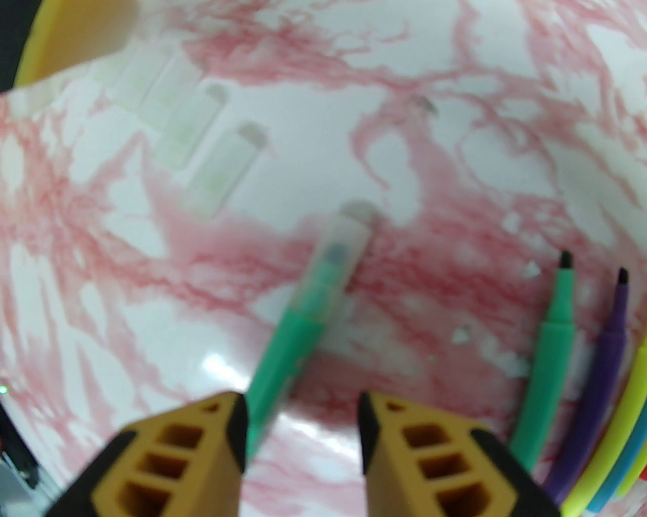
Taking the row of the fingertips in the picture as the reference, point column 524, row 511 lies below it.
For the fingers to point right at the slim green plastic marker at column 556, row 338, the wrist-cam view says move up.
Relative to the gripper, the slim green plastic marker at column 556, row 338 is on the right.
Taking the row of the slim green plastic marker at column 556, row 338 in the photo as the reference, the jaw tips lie below it.
